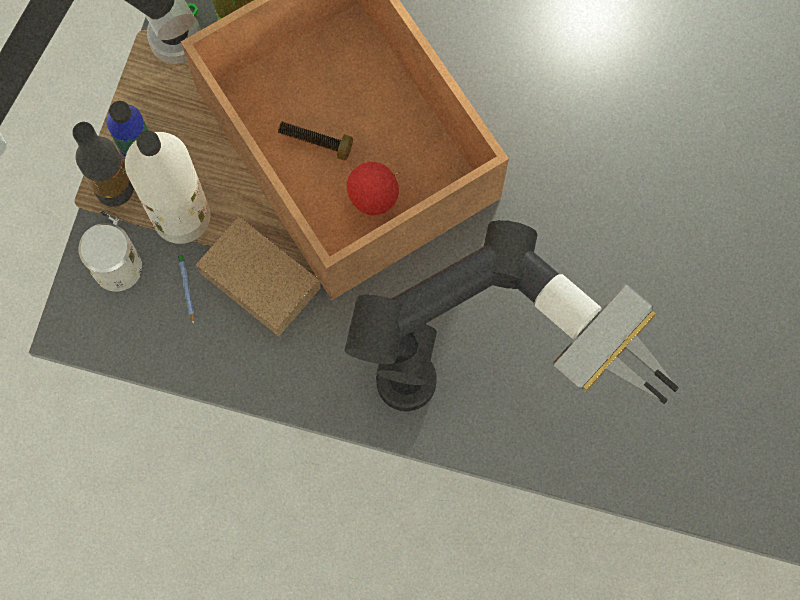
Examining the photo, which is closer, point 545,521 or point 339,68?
point 339,68

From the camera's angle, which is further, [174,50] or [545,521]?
[545,521]

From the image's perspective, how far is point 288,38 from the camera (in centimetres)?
232.0

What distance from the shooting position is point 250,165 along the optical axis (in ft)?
7.289

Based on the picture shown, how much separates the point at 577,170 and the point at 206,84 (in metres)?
0.574

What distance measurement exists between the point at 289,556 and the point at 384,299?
1.239 metres

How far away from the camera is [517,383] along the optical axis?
2.201 metres

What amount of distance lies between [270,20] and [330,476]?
1131 mm

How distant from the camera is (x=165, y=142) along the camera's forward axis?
78.81 inches

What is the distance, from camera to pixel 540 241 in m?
2.258

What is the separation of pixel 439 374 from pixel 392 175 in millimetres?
301

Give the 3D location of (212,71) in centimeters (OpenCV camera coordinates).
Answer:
(-28.3, -34.5, 226.9)

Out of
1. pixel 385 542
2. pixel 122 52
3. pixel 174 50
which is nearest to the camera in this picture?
pixel 174 50

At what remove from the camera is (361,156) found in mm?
2287

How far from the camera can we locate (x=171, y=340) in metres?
2.218

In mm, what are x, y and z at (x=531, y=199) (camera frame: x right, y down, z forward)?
(199, -152, 2275)

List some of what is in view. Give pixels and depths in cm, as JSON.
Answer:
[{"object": "box", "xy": [258, 276], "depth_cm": 219.0}, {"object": "bottle", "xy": [168, 186], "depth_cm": 202.6}]

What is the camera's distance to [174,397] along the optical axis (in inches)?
121.90
